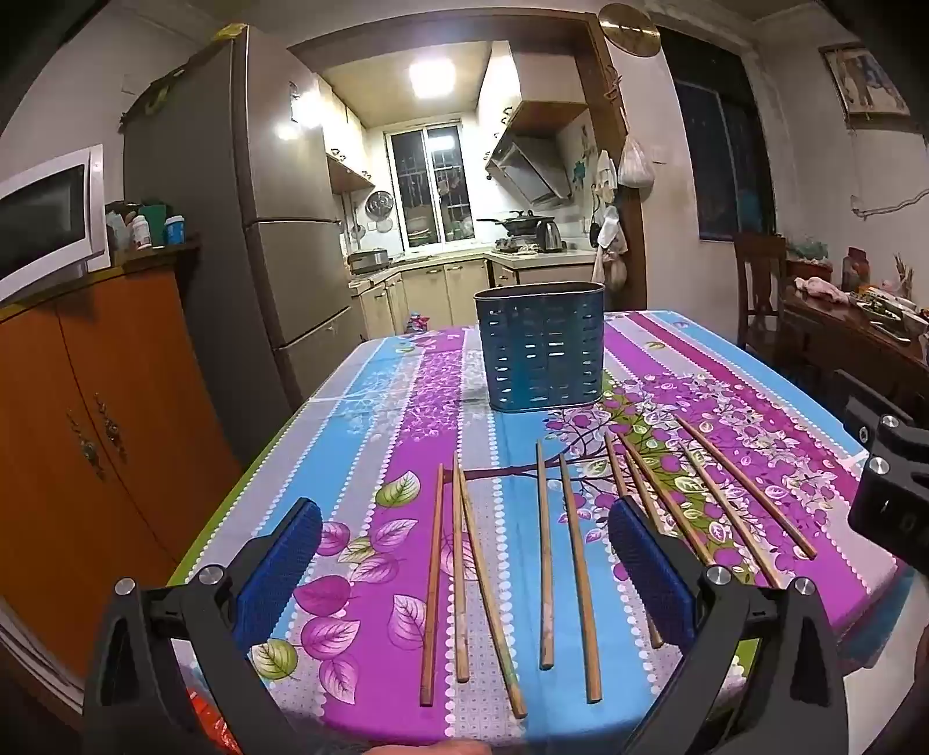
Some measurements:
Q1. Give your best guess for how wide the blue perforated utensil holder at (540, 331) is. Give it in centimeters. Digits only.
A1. 14.2

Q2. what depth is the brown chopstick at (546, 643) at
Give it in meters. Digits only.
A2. 0.168

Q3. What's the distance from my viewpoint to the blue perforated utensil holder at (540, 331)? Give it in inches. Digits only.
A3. 15.2

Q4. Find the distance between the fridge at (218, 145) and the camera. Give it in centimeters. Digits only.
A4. 61.7

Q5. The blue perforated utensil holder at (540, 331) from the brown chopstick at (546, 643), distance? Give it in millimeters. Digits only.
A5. 309

